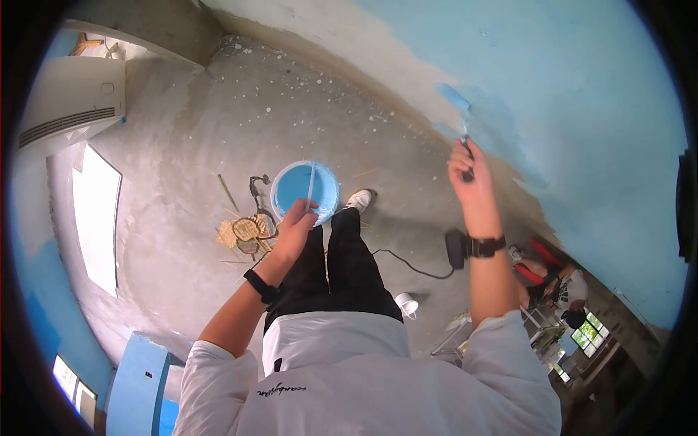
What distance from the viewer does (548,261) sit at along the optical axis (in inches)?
61.57

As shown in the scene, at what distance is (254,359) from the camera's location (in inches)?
11.63

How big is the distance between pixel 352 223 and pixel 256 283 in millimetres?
740

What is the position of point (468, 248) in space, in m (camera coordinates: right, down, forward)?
(0.198, 0.071, 0.344)

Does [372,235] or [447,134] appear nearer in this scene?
[447,134]

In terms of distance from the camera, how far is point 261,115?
37.96 inches

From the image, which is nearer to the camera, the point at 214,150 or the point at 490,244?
the point at 490,244

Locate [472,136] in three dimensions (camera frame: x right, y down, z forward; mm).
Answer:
(438, -259, 706)

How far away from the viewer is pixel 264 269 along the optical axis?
1.188ft

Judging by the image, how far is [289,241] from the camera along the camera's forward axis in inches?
15.11

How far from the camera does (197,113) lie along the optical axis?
33.52 inches

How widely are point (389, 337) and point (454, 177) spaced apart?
16.16 inches

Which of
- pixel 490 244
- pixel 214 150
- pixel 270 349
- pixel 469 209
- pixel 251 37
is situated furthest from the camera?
pixel 214 150

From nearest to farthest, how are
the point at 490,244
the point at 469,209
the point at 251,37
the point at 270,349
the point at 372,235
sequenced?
the point at 490,244 < the point at 469,209 < the point at 270,349 < the point at 251,37 < the point at 372,235

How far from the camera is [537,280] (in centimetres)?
156.4

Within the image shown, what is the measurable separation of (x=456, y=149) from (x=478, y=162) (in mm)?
58

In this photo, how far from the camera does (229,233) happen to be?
114.2 cm

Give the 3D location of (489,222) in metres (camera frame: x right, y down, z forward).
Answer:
(0.233, 0.027, 0.330)

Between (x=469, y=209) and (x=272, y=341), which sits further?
(x=272, y=341)

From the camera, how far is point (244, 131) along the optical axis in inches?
38.06

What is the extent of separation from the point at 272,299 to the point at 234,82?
100.2 cm

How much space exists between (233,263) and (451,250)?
1.282 meters

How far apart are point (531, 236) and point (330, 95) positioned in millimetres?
2366
